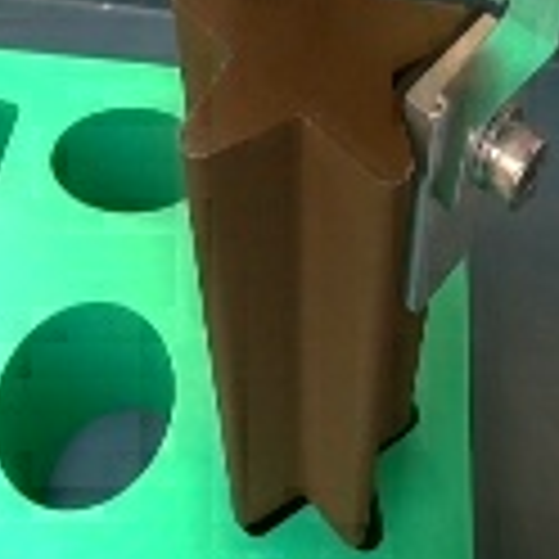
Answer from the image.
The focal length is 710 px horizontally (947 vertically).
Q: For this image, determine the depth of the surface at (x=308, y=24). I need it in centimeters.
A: 12.8 cm
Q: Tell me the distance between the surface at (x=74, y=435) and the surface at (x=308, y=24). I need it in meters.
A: 0.160 m
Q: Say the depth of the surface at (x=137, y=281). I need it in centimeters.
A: 22.7 cm
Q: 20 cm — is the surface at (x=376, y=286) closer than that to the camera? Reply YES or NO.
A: YES
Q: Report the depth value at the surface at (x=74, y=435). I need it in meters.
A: 0.246 m
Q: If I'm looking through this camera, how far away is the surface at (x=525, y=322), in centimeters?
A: 27.8 cm
